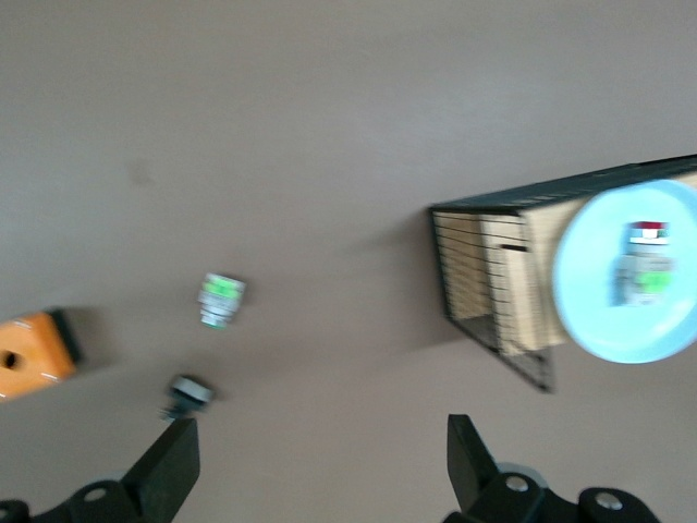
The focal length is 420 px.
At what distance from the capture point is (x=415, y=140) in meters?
0.544

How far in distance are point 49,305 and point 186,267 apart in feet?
0.572

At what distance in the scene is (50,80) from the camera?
0.485 m

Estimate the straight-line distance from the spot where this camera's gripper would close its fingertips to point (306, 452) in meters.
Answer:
0.472

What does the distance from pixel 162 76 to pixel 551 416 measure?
27.63 inches

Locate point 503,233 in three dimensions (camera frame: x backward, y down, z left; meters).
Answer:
(-0.364, -0.028, -0.131)

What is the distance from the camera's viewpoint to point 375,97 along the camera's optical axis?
0.530m

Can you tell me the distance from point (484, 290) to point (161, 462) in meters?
0.370

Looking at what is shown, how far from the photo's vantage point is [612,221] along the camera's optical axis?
0.416m

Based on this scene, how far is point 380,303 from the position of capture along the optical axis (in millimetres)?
570

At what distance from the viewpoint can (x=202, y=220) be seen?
1.729 ft

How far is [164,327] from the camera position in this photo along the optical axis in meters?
0.541

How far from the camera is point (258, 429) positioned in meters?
0.576

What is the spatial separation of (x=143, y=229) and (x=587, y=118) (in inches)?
23.57

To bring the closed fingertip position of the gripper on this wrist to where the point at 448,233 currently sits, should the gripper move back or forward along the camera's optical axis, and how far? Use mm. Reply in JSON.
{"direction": "forward", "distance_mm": 352}

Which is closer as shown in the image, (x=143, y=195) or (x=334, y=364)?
(x=143, y=195)

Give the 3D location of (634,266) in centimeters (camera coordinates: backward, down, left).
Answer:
(-40.4, 0.0, -27.3)

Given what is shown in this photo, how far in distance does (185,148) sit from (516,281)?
0.407 meters

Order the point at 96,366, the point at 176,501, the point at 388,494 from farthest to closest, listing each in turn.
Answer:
1. the point at 388,494
2. the point at 96,366
3. the point at 176,501

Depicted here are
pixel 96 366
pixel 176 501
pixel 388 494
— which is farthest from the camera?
pixel 388 494

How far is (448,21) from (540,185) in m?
0.237

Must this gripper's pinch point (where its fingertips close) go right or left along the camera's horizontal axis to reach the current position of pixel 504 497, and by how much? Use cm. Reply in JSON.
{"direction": "right", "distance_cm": 4.7}

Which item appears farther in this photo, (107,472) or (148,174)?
(107,472)

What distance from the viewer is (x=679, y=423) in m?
0.654

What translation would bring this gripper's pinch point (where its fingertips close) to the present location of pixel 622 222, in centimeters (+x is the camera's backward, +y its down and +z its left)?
(-25.3, -10.6, -28.0)

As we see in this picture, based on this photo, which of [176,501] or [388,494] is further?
[388,494]

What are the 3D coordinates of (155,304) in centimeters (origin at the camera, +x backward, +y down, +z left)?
(-53.5, 4.9, 25.0)
